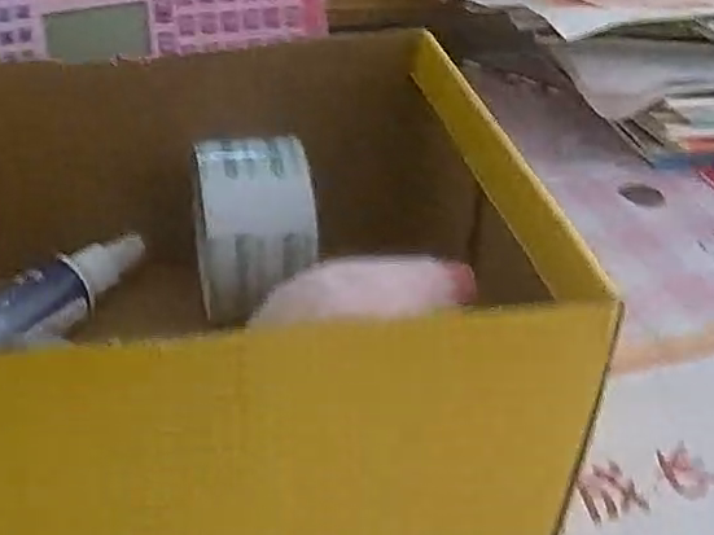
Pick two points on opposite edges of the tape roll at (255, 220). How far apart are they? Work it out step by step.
True size ≈ 4.9 cm
Edges: (196, 234), (318, 225)
Apparent size = √((318 − 196)² + (234 − 225)²) = 122 px
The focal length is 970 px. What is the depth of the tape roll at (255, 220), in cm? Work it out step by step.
Distance = focal length × true size / apparent size = 970 × 4.9 / 122 = 39.0 cm
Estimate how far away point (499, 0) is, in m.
0.55
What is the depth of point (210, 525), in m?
0.30
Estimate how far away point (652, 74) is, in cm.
54.0
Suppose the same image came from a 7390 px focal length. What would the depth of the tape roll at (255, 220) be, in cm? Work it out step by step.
Distance = focal length × true size / apparent size = 7390 × 4.9 / 122 = 296.8 cm
